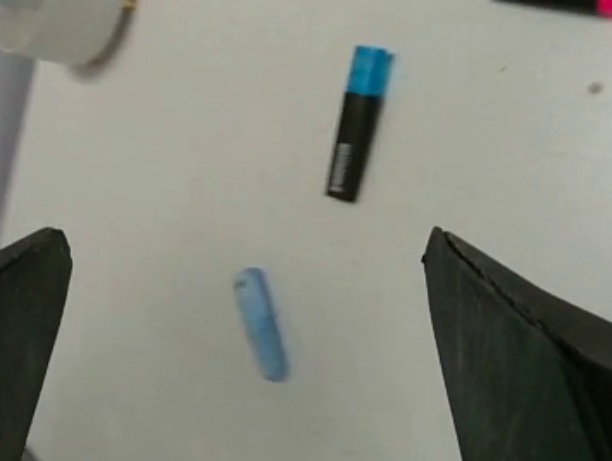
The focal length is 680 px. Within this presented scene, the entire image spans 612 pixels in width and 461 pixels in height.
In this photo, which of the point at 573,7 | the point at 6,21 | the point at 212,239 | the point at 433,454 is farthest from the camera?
the point at 6,21

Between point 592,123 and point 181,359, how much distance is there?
381 mm

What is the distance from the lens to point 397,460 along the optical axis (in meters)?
0.430

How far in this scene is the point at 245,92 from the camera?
21.71 inches

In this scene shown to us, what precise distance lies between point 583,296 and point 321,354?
0.610ft

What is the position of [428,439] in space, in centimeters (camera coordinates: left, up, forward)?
(-7.2, -12.3, 41.5)

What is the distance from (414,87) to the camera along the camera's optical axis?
0.436m

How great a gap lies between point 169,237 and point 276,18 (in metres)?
0.217

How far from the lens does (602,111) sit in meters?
0.355

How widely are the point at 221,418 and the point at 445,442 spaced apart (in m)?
0.203

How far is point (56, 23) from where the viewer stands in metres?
0.635

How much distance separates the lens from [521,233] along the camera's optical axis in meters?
0.382

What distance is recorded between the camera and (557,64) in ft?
1.222

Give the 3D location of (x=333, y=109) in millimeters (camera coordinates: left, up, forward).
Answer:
(-20, 87, 484)

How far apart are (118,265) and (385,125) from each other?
1.108 ft

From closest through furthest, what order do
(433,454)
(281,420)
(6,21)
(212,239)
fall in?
(433,454) < (281,420) < (212,239) < (6,21)

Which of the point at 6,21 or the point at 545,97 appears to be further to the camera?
the point at 6,21

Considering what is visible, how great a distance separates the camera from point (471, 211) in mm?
405

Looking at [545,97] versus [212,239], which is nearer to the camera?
[545,97]

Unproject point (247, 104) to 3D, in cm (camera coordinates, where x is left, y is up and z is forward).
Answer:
(4.8, 10.4, 54.9)

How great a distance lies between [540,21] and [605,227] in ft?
0.400

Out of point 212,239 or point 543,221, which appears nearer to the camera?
point 543,221

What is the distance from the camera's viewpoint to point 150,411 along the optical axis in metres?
0.610
